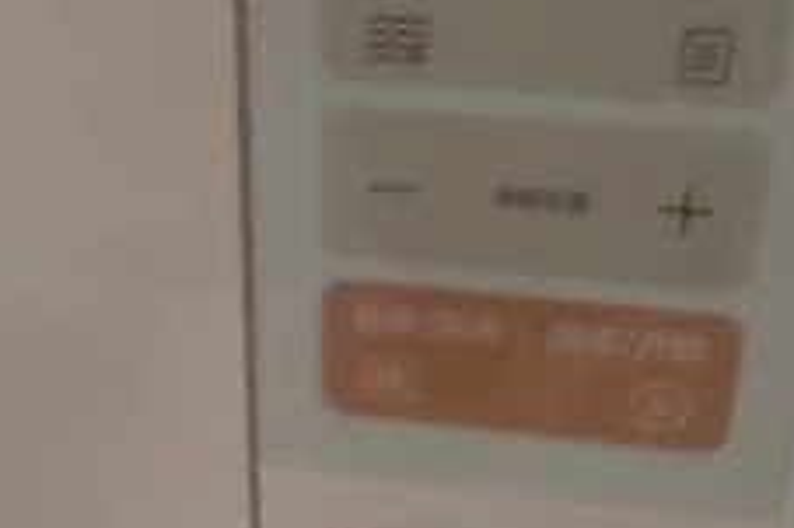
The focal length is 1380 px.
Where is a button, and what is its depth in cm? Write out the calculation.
Position in the image: (589, 204)
Edge pixels: (327, 185), (760, 215)
Size in pixels = √((760 − 327)² + (215 − 185)²) = 434 px
Actual size ≈ 5.7 cm
Distance = focal length × actual size ÷ size in pixels = 1380 × 5.7 ÷ 434 = 18.1 cm
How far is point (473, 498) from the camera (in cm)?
21.0
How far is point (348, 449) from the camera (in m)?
0.211
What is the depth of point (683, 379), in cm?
19.3
